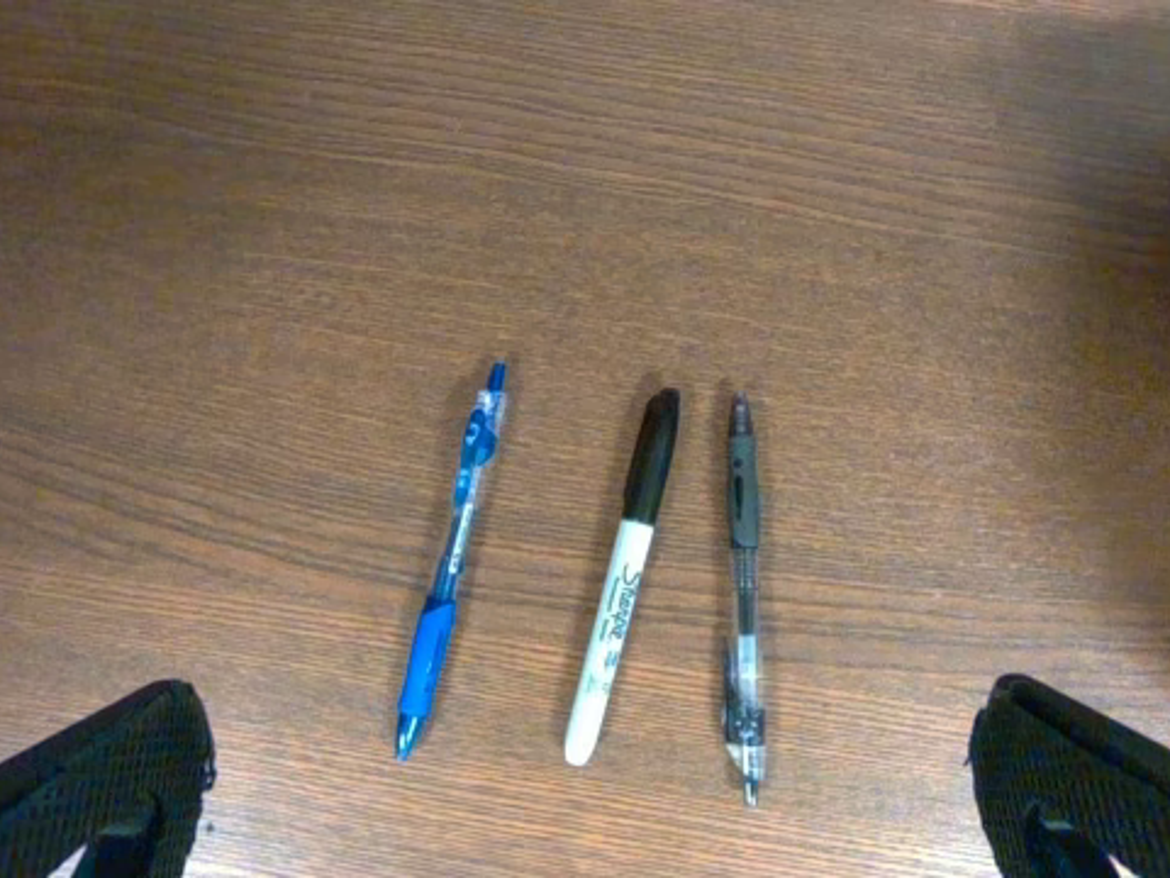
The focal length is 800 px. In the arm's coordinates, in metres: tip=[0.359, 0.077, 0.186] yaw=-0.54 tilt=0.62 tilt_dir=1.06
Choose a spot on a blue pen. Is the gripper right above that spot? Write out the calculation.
Blue pen: at (481, 440)
Going straight down, the gripper lands at: (608, 626)
Gap right in the picture ≈ -0.046 m
Gap up in the picture ≈ 0.066 m
Picture right, in the arm's axes = (cos(yaw), sin(yaw)) = (cos(-0.54), sin(-0.54)) = (0.858, -0.514)
Picture up, in the arm's axes = (-sin(yaw), cos(yaw)) = (0.514, 0.858)
Move = gap right · picture right + gap up · picture up = -0.046 · (0.858, -0.514) + 0.066 · (0.514, 0.858) = (-0.006, 0.080) m
Goal = tip + move = (0.359, 0.077) + (-0.006, 0.080) = (0.353, 0.157) m
Length of the move = √((-0.006)² + 0.080²) = 0.080 m
Lined up (within 0.02 m)? 0.080 ≥ 0.02, so no
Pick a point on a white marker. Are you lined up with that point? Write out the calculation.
White marker: at (659, 430)
Going straight down, the gripper lands at: (608, 626)
Gap right in the picture ≈ 0.018 m
Gap up in the picture ≈ 0.070 m
Picture right, in the arm's axes = (cos(yaw), sin(yaw)) = (cos(-0.54), sin(-0.54)) = (0.858, -0.514)
Picture up, in the arm's axes = (-sin(yaw), cos(yaw)) = (0.514, 0.858)
Move = gap right · picture right + gap up · picture up = 0.018 · (0.858, -0.514) + 0.070 · (0.514, 0.858) = (0.051, 0.051) m
Goal = tip + move = (0.359, 0.077) + (0.051, 0.051) = (0.410, 0.128) m
Length of the move = √(0.051² + 0.051²) = 0.072 m
Lined up (within 0.02 m)? 0.072 ≥ 0.02, so no
